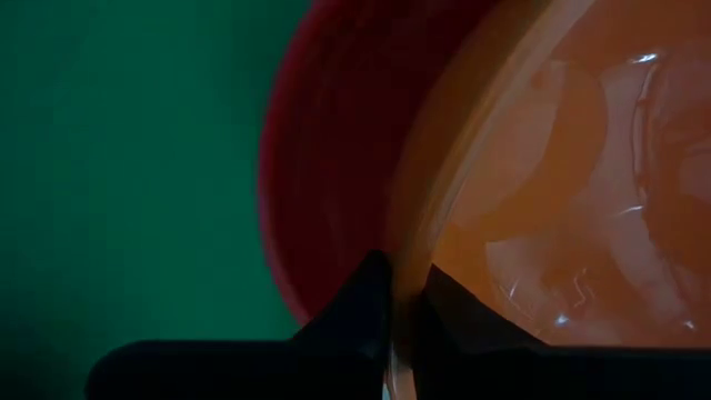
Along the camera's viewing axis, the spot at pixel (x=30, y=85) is 0.197 meters out.
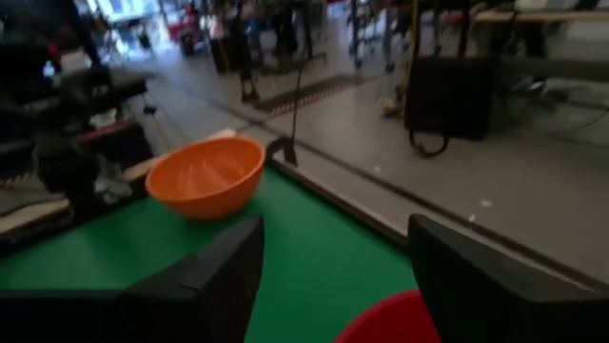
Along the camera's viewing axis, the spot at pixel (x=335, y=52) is 4.827 meters out.
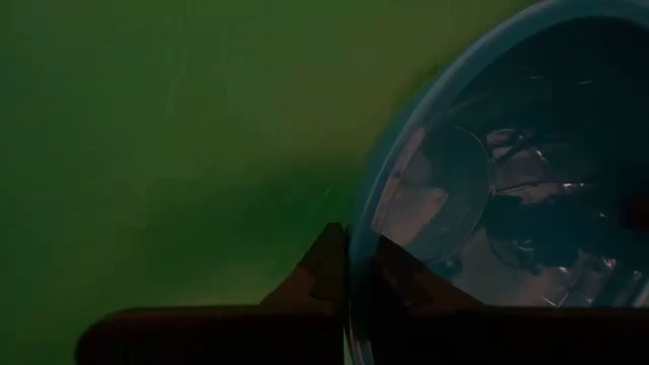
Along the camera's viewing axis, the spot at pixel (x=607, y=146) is 0.132 meters out.
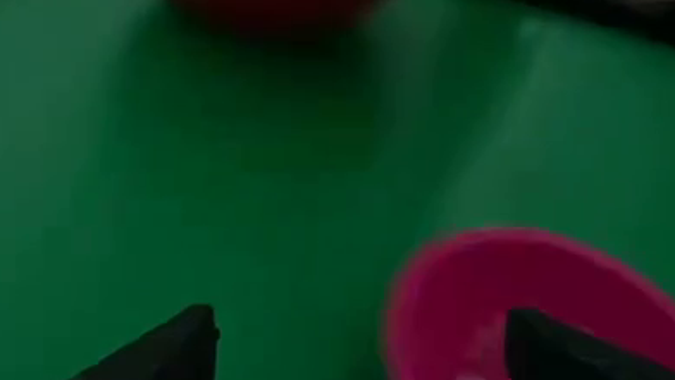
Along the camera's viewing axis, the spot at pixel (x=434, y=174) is 0.332 meters out.
